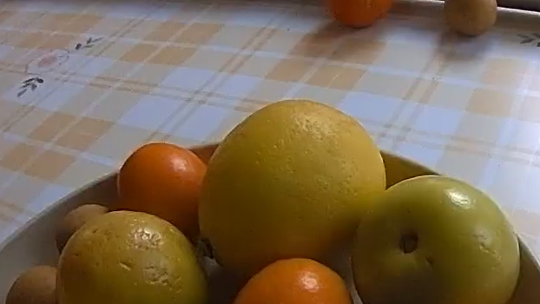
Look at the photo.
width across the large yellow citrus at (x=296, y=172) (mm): 59
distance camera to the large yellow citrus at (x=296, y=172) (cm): 19
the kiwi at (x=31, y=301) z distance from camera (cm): 20
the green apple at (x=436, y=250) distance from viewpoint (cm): 16
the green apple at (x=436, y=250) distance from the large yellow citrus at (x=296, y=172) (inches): 2
